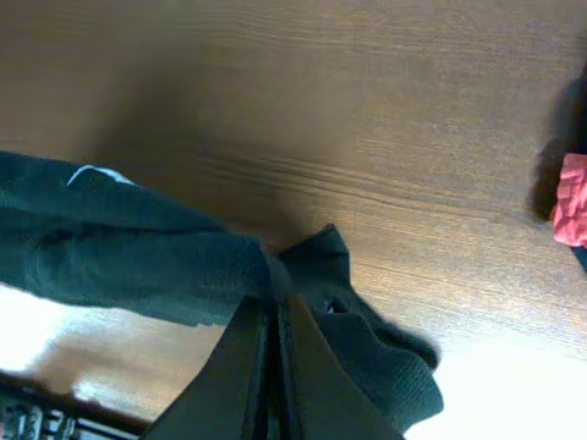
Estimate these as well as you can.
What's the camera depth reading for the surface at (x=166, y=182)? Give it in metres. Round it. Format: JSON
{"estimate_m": 0.50}
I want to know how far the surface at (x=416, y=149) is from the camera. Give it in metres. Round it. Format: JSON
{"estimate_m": 0.45}
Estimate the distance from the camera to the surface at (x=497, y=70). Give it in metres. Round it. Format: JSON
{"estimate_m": 0.44}
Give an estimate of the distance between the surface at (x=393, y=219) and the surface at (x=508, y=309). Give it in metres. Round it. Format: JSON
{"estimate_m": 0.15}
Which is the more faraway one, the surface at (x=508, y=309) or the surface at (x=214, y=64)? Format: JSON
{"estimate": "surface at (x=214, y=64)"}
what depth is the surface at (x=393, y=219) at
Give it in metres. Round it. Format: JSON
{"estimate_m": 0.45}
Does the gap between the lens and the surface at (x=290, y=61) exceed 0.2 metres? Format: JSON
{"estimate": true}
